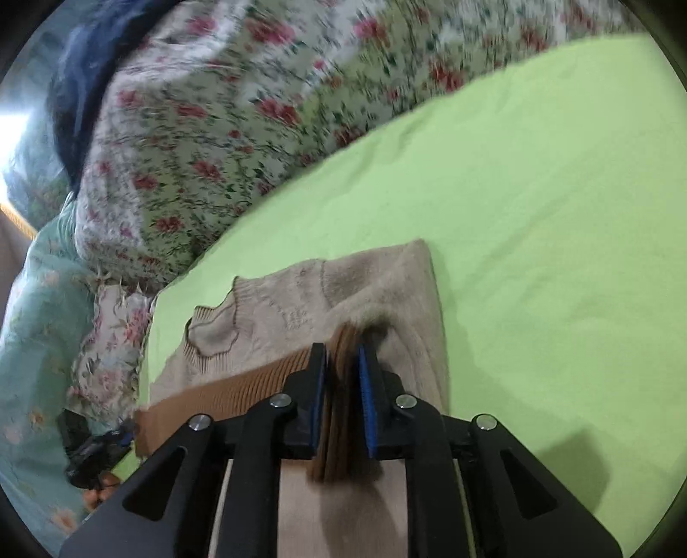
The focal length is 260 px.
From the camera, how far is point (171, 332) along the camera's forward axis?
1.317ft

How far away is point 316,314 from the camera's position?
0.198 m

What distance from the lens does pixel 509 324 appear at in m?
0.114

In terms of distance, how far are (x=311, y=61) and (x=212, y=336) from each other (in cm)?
32.5

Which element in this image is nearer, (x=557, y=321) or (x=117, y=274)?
(x=557, y=321)

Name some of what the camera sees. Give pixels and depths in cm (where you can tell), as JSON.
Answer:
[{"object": "green sheet", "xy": [537, 215], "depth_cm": 12.1}, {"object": "teal quilt", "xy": [34, 344]}, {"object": "collar", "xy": [211, 331], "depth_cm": 28.1}]

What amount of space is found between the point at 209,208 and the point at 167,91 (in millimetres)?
200

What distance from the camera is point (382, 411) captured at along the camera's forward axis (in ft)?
0.249

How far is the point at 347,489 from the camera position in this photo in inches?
4.29

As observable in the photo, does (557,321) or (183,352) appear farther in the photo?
(183,352)

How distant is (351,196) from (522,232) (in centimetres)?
16.1

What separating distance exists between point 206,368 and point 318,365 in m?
0.241

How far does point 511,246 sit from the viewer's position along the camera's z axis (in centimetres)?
12.8

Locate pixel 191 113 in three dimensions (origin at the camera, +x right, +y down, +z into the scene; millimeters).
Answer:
(-186, -213, 238)

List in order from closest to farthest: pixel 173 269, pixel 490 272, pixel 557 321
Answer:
pixel 557 321 < pixel 490 272 < pixel 173 269

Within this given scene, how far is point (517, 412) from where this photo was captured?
9.3cm

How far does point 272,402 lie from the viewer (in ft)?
0.251

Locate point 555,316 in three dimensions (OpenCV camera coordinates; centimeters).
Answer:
(10.3, 1.5, 9.8)
